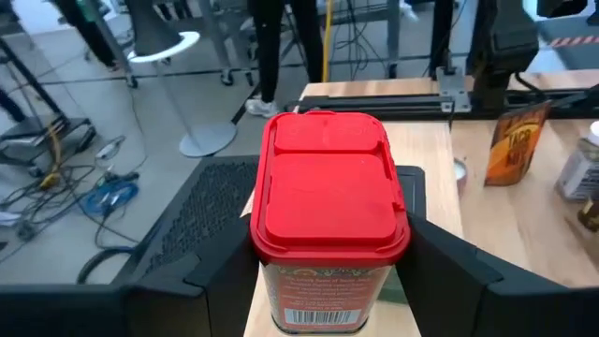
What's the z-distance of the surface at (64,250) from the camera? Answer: 157.0 cm
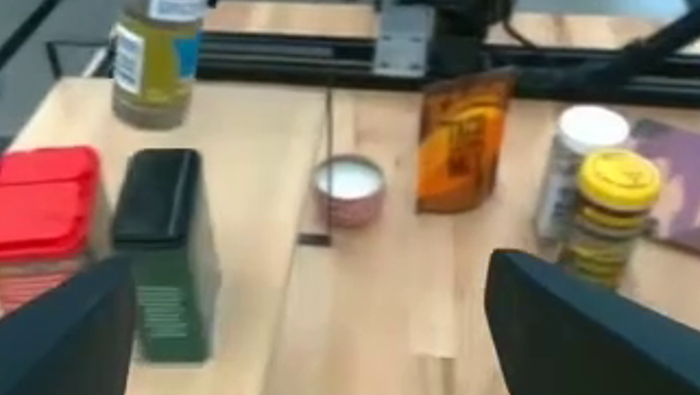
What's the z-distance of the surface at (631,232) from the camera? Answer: 49.8 cm
